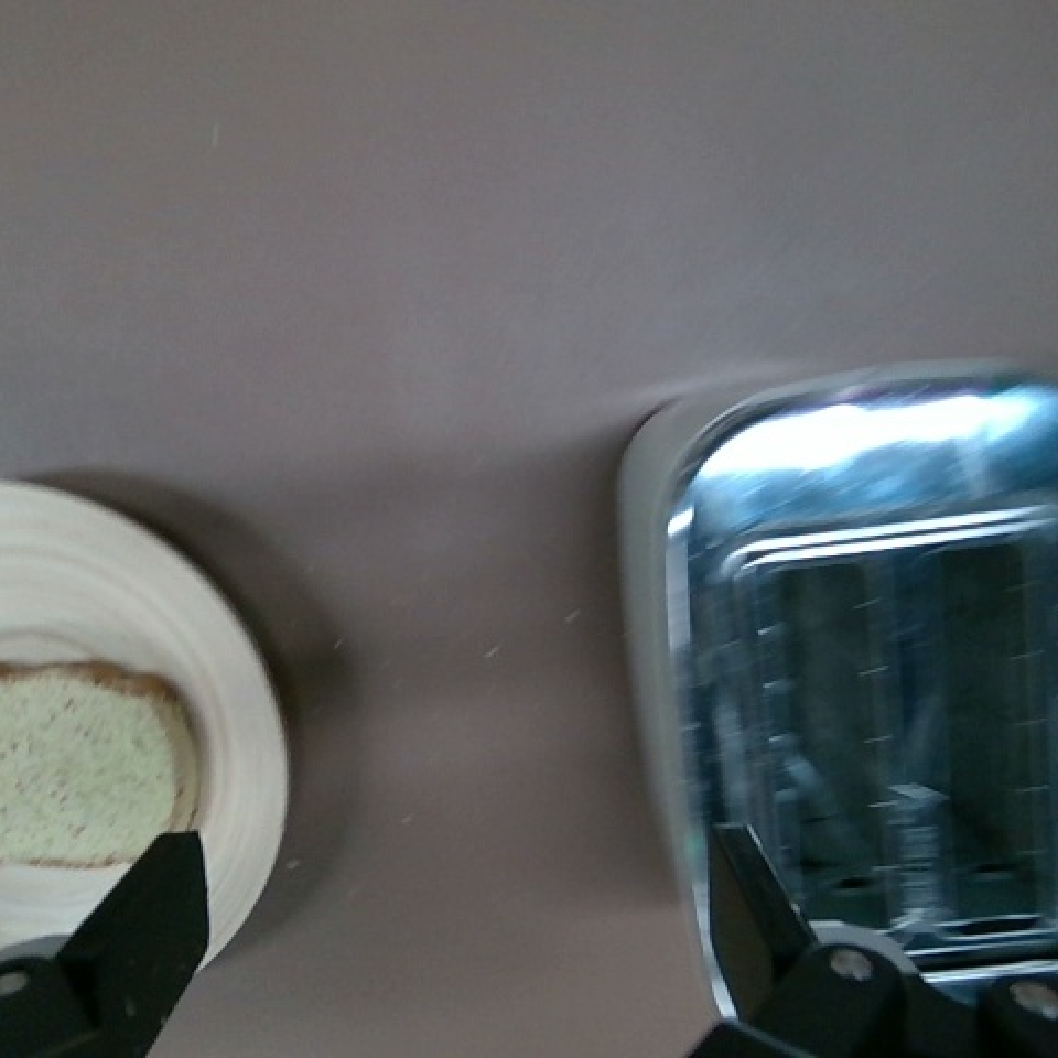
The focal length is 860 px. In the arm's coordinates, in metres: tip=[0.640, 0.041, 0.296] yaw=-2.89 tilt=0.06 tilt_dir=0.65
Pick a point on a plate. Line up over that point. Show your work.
Plate: pixel (7, 571)
Spot straight below the gripper: (517, 564)
Error right in the picture ≈ -0.270 m
Error up in the picture ≈ 0.003 m
Picture right, in the arm's axes = (cos(yaw), sin(yaw)) = (cos(-2.89), sin(-2.89)) = (-0.969, -0.249)
Picture up, in the arm's axes = (-sin(yaw), cos(yaw)) = (0.249, -0.969)
Move = error right * picture right + error up * picture up = -0.270 * (-0.969, -0.249) + 0.003 * (0.249, -0.969) = (0.262, 0.064) m
Goal = tip + move = (0.640, 0.041) + (0.262, 0.064) = (0.902, 0.105) m
Distance to move = sqrt(0.262^2 + 0.064^2) = 0.270 m
Lined up before moving (within 0.02 m)? 0.270 >= 0.02, so no
